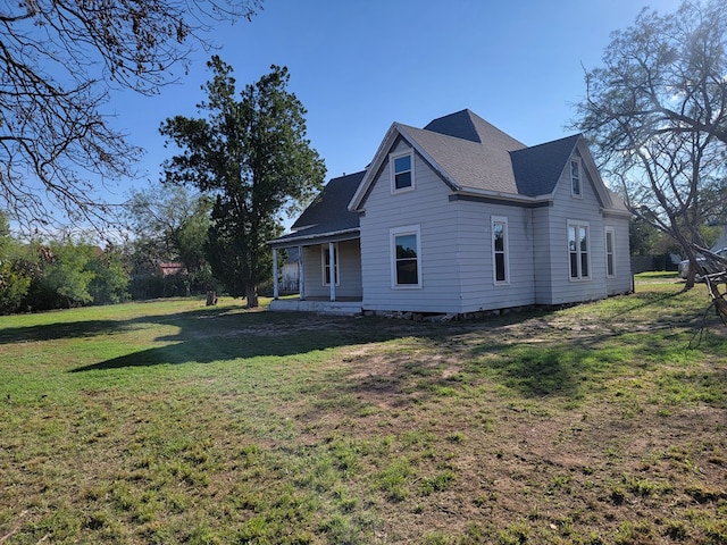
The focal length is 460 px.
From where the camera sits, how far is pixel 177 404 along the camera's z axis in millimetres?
5586

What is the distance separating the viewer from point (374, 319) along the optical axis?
46.3 ft

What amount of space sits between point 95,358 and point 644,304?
1495 centimetres

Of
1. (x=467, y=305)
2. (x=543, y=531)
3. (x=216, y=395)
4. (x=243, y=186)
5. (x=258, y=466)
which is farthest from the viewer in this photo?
(x=243, y=186)

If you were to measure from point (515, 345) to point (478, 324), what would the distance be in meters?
3.35

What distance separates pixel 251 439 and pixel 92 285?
2769 cm

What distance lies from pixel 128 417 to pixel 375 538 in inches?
145

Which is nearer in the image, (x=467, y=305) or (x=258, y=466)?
(x=258, y=466)

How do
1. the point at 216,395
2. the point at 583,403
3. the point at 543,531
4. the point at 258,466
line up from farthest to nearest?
the point at 216,395, the point at 583,403, the point at 258,466, the point at 543,531

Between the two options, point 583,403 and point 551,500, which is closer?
point 551,500

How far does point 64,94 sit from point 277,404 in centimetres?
409

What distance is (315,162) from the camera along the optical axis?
2130 cm

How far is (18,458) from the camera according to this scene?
4188mm

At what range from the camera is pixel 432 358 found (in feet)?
25.5

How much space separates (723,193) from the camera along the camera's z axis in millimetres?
15031

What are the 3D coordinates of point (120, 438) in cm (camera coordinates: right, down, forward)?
(-241, 166, 456)

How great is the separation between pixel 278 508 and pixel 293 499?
0.13 meters

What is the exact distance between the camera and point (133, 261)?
42844mm

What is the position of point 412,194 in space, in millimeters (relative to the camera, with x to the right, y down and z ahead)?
(1440, -2268, 13359)

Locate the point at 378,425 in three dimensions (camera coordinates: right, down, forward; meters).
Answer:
(0.15, 1.54, 4.61)

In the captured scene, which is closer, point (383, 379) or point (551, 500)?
point (551, 500)

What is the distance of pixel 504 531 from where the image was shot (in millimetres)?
2764

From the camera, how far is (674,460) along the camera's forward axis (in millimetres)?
3566
